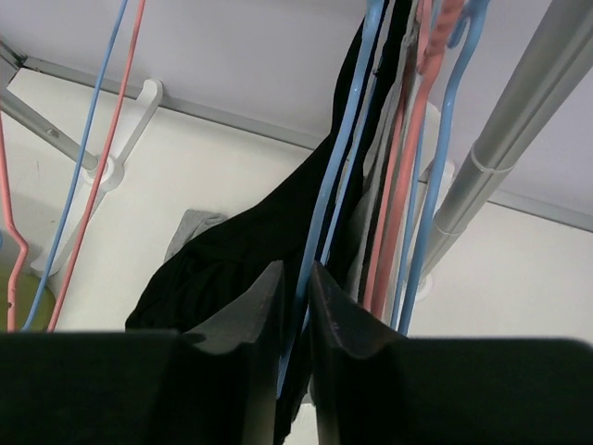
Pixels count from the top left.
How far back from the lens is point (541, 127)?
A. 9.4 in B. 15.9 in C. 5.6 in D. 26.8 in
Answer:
C. 5.6 in
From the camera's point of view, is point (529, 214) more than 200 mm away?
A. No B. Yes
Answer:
B. Yes
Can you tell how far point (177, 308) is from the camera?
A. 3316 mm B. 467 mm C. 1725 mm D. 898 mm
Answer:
B. 467 mm
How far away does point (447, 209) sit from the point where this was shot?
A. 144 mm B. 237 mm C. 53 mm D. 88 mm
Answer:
B. 237 mm
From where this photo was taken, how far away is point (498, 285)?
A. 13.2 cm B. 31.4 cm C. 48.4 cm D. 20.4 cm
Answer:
C. 48.4 cm
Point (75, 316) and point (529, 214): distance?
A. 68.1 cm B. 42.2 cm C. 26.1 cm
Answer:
A. 68.1 cm
